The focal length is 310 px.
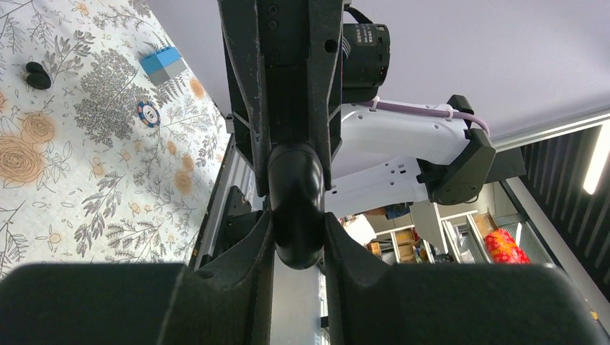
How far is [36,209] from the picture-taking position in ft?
0.901

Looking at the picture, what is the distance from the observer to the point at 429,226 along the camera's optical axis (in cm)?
109.6

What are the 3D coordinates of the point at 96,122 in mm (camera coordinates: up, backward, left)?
(62, -359, 247)

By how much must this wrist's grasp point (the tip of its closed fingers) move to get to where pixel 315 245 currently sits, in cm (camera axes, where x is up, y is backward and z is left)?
(-1.2, 1.2, -0.6)

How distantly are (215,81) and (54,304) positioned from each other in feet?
2.336

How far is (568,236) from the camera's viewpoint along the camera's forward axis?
3.618m

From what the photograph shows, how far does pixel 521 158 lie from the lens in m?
0.908

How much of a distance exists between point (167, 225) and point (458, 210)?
4.360 meters

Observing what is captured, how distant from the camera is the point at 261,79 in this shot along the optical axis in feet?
0.520

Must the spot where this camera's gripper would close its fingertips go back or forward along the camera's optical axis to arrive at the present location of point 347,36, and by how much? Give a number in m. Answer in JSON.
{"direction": "forward", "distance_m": 0.113}

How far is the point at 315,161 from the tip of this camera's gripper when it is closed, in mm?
33

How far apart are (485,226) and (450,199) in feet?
13.883

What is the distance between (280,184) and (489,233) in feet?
14.077

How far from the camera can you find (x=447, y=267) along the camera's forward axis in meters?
0.034

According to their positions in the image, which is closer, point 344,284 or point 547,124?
point 344,284

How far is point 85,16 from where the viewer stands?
1.274 feet

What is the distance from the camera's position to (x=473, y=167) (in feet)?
1.212

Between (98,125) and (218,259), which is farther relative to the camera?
(98,125)

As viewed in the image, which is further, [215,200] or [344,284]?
[215,200]

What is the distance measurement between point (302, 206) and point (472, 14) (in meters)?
0.656

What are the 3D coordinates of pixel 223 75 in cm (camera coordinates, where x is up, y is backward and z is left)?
(21.9, -67.7, 18.2)

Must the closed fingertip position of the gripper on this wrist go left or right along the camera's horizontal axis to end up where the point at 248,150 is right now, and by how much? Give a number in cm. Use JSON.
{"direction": "left", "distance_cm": 3.3}

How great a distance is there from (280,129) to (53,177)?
0.811 feet

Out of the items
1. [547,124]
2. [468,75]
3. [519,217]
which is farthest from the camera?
[519,217]

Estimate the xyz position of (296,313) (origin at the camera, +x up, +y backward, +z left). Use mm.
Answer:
(-329, -739, 23)

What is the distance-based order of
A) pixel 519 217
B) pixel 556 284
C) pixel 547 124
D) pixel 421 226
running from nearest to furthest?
pixel 556 284 → pixel 547 124 → pixel 421 226 → pixel 519 217

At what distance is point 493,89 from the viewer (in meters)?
0.706
